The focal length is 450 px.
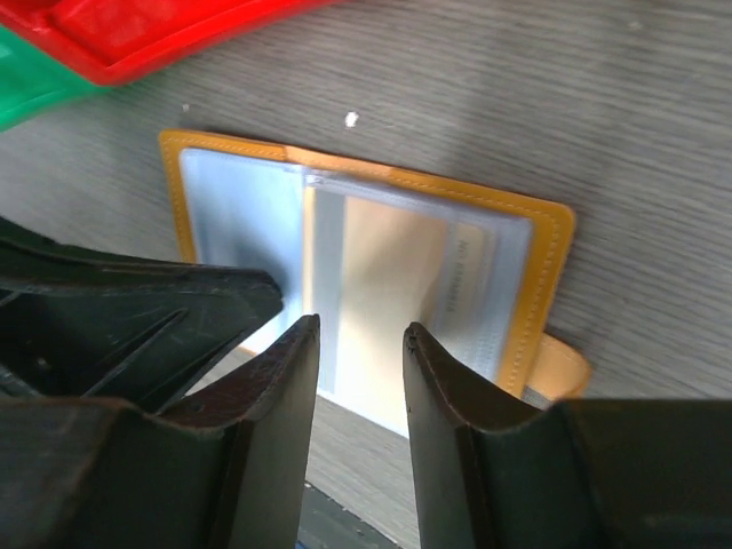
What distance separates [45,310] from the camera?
5.52 inches

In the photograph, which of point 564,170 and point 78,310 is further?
point 78,310

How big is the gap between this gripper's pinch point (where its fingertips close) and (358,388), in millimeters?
42

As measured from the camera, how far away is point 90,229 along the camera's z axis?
0.842 ft

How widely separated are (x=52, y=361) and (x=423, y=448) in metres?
0.13

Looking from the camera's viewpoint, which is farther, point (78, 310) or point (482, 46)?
point (78, 310)

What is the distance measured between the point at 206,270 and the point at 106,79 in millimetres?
72

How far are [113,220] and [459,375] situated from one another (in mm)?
221

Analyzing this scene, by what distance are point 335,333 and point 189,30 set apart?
0.368 feet

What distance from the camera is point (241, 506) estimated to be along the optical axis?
6.3 centimetres

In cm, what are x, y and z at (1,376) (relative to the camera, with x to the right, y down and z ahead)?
(-10.7, 3.0, 13.0)

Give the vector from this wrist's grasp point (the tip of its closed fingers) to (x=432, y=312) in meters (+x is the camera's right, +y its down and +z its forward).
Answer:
(0.025, -0.005, 0.003)

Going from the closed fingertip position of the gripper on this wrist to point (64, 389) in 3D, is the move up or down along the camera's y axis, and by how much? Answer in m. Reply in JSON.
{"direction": "down", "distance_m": 0.020}

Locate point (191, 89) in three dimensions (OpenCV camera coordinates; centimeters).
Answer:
(-7.1, -7.4, 17.8)

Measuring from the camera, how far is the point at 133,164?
0.705 feet

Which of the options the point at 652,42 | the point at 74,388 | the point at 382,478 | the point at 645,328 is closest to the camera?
the point at 652,42

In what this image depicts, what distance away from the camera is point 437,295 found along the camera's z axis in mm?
150

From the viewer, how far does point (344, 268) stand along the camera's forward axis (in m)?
0.16

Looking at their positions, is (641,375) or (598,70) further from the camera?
(641,375)

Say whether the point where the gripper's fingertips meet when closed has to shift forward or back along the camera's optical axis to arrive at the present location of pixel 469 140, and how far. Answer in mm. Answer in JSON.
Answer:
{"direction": "back", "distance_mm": 18}

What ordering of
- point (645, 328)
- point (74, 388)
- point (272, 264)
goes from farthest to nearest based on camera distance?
point (272, 264) > point (74, 388) > point (645, 328)

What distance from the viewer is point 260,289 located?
172 millimetres

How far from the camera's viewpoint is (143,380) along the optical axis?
0.16m

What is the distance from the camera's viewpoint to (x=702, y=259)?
0.11m

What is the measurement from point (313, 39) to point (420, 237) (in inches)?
2.86

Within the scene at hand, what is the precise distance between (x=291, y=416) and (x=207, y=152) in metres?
0.12

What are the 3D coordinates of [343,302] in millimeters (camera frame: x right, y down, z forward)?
(-9, 11, 170)
